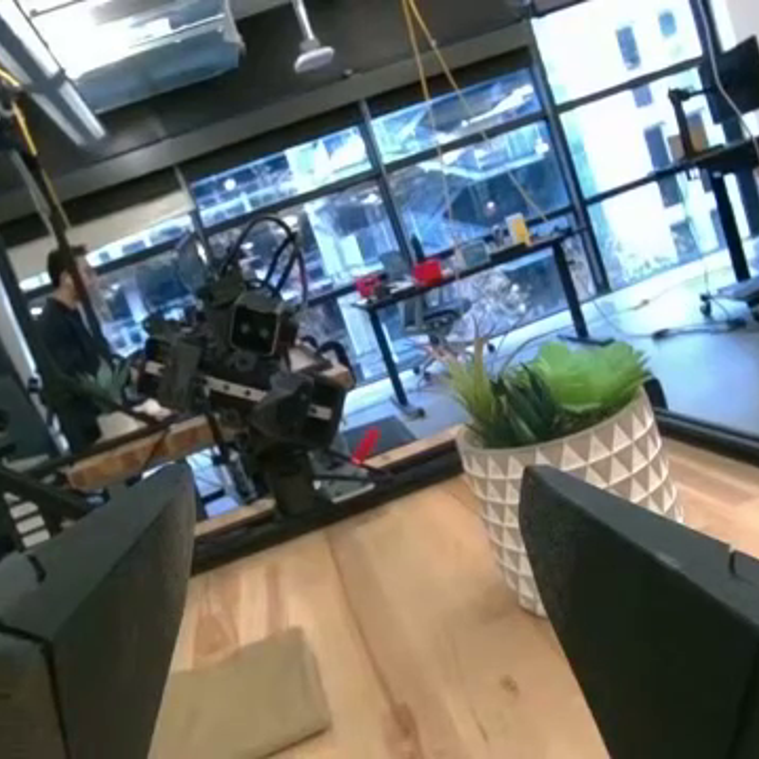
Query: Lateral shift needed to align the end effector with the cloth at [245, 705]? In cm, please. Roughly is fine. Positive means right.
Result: -6
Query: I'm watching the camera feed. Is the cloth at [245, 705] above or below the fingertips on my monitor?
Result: below
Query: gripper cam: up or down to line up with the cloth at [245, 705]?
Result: down
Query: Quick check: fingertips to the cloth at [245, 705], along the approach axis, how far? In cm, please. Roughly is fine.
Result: 28
